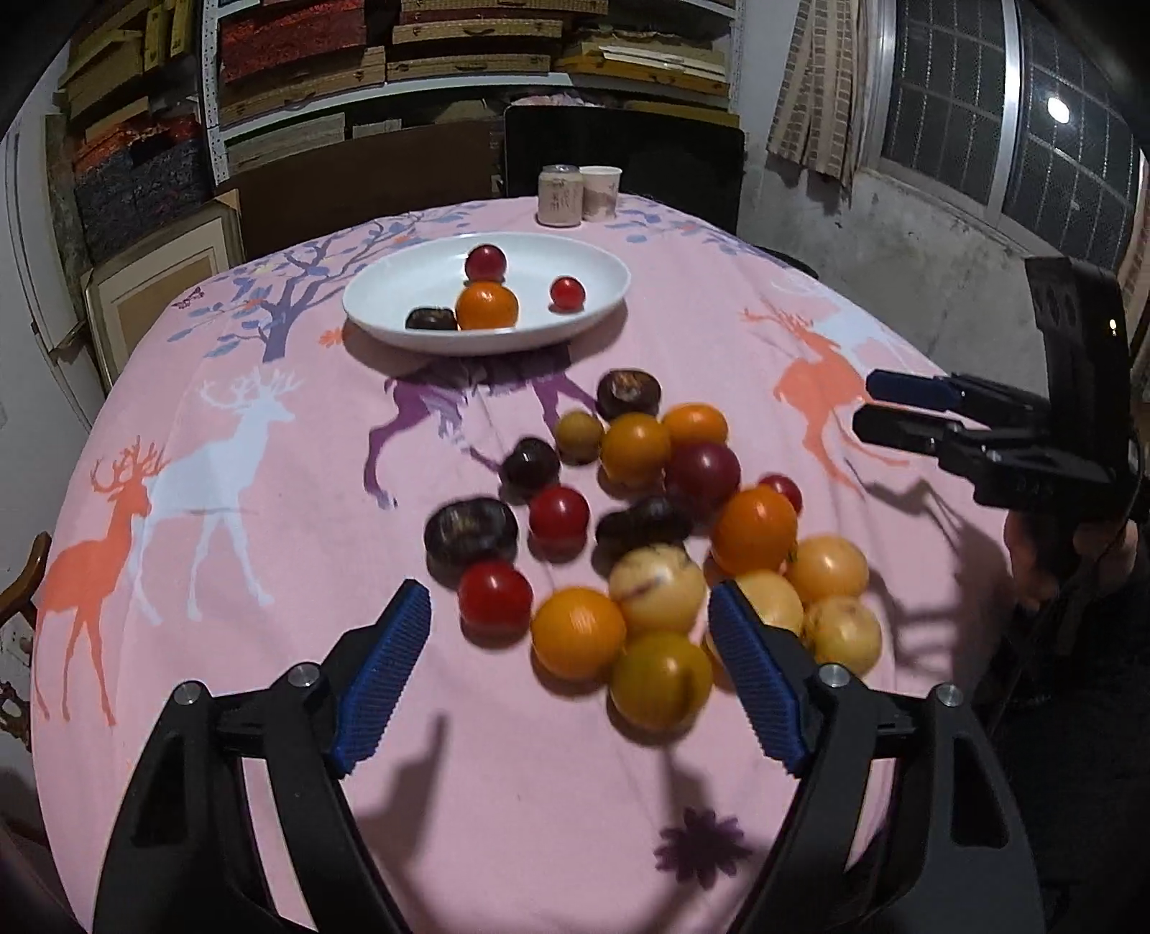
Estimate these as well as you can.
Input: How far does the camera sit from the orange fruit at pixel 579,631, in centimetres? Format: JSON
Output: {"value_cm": 15.2}
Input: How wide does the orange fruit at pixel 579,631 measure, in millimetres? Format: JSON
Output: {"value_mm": 36}
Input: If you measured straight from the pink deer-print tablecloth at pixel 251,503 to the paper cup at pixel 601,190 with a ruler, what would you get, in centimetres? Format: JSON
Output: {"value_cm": 60.7}
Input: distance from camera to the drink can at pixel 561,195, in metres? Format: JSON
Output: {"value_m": 0.533}
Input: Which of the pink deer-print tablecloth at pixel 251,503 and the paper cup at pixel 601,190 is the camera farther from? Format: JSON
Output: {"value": "paper cup"}
